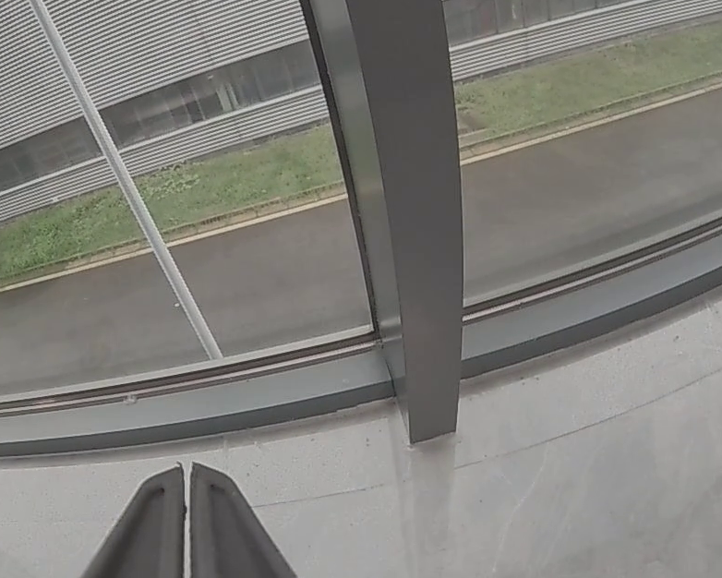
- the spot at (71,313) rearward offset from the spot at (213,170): 9.0 cm
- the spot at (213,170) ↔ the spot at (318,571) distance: 49.2 cm
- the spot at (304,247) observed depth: 60.4 cm
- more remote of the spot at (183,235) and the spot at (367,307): the spot at (367,307)
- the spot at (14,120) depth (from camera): 39.2 cm
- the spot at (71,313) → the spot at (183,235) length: 22.0 cm
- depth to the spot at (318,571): 55.7 cm
